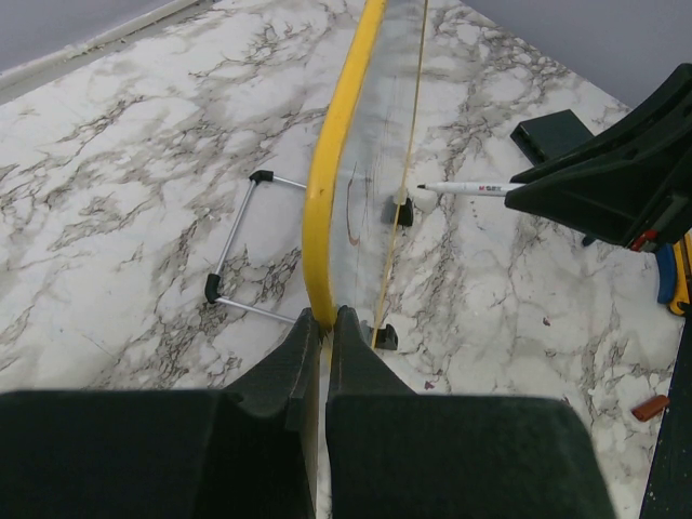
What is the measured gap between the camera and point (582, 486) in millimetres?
30

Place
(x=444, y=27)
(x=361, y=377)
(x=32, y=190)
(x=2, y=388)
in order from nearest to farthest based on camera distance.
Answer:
(x=361, y=377) → (x=2, y=388) → (x=32, y=190) → (x=444, y=27)

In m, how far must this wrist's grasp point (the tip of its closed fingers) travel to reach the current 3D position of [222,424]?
0.108

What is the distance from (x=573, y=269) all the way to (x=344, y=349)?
0.450m

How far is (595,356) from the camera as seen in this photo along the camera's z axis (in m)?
0.425

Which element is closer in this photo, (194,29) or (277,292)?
(277,292)

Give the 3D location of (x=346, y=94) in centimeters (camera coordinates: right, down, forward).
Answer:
(-0.1, -4.4, 10.9)

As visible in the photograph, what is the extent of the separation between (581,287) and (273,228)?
0.339 meters

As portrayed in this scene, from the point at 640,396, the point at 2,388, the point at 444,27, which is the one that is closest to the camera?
the point at 2,388

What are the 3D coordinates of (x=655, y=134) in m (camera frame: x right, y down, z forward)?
(0.173, -0.074, 0.236)

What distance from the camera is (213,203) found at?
0.412 meters

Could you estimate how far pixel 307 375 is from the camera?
3.49 inches

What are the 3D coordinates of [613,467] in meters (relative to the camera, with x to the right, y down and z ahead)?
(0.236, 0.181, 0.374)

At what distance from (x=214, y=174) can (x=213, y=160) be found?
0.060ft

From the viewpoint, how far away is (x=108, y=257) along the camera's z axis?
14.30 inches

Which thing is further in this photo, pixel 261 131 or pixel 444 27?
pixel 444 27

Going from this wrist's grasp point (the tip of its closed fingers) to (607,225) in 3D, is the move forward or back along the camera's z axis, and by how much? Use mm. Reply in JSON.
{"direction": "forward", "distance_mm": 134}

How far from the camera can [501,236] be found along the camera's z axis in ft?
1.554

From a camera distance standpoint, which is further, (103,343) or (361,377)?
(103,343)

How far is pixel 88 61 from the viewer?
46.9 cm

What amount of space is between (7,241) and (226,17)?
38.5cm

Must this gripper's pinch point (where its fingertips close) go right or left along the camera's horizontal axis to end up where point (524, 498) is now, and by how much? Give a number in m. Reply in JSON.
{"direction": "right", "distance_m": 0.019}

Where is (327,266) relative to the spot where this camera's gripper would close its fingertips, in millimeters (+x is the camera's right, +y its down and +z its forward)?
(1, -18, -39)

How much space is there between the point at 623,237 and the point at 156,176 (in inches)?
15.72

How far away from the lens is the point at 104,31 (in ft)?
1.623

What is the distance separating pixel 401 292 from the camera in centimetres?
41.2

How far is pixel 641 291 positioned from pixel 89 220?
0.581 m
